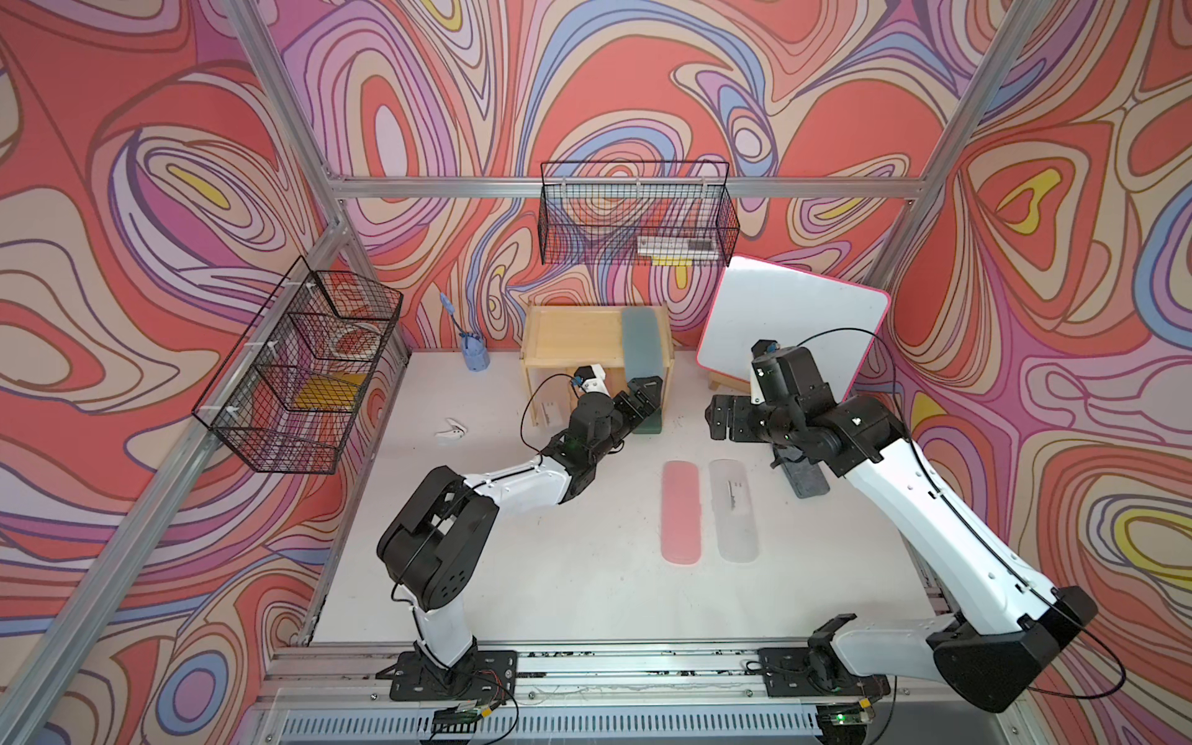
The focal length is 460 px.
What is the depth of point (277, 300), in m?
0.780
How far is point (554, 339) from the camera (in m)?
0.955
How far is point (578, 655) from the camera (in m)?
0.783
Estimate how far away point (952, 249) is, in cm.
85.2
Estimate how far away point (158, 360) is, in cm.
57.2
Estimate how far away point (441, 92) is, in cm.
80.8
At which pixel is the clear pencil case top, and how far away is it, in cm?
(735, 520), 92.4 cm
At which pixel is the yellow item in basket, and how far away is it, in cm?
(331, 393), 73.2 cm
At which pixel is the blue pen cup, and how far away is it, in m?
(475, 347), 1.130 m
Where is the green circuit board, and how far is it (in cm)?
(463, 716), 71.4 cm
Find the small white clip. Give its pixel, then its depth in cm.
(457, 431), 104.4 cm
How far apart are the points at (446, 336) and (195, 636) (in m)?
0.791
